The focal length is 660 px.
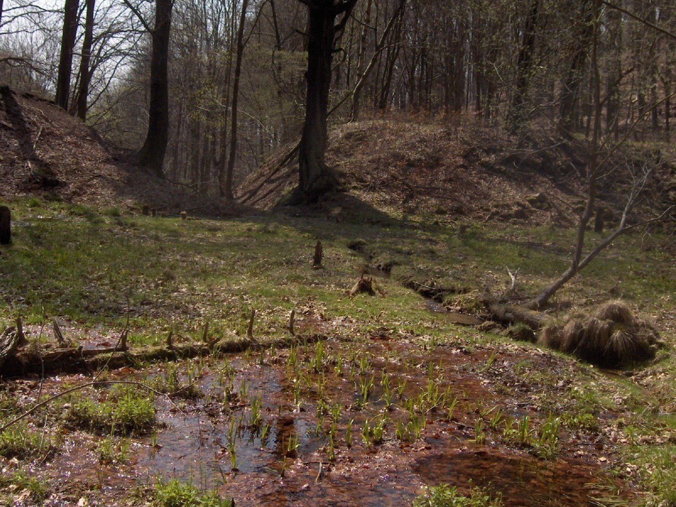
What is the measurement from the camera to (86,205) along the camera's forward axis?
1907 centimetres

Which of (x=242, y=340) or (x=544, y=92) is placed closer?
(x=242, y=340)

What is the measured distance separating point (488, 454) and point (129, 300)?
19.1 ft

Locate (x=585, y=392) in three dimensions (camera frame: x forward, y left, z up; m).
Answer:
(8.57, -3.18, -1.79)

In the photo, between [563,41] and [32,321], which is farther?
[563,41]

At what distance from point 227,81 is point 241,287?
1748 centimetres

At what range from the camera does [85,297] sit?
34.5 feet

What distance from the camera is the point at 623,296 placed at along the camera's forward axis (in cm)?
1420

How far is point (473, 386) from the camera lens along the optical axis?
874 centimetres

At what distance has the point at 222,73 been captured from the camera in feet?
119

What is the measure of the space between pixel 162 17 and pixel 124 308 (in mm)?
15857

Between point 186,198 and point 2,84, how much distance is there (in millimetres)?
7717

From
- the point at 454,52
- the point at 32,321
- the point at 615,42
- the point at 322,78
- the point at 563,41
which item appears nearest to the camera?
the point at 32,321

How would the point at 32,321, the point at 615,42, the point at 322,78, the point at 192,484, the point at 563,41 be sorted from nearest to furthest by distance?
the point at 192,484 < the point at 32,321 < the point at 615,42 < the point at 563,41 < the point at 322,78

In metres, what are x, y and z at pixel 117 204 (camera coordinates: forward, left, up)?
(19.97, 6.80, 1.52)

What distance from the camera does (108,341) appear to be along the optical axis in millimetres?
8586

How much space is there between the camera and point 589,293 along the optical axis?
553 inches

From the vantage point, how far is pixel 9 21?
884 inches

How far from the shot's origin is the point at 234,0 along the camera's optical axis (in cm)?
3239

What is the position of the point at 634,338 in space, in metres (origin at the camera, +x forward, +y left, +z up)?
(10.40, -4.60, -1.33)

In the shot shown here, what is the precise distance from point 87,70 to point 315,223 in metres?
12.4

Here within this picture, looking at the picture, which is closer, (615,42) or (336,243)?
(615,42)

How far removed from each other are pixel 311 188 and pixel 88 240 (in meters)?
11.3
